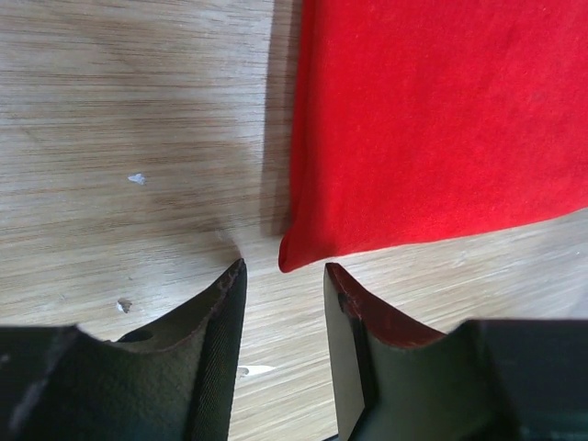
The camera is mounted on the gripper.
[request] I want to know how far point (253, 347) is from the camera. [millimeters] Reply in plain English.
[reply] The depth of point (253, 347) is 187 mm.
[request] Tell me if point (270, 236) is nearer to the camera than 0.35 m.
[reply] yes
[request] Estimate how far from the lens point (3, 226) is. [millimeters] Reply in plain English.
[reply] From where the picture was taken, point (3, 226) is about 102 mm away.
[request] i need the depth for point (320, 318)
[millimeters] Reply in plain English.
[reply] In camera coordinates, point (320, 318) has a depth of 198 mm.
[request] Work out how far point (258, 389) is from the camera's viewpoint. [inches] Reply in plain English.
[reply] Along the camera's viewing axis, point (258, 389) is 8.4 in out.
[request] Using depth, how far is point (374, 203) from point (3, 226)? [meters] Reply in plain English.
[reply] The real-world distance between point (374, 203) and point (3, 226) is approximately 0.118 m.
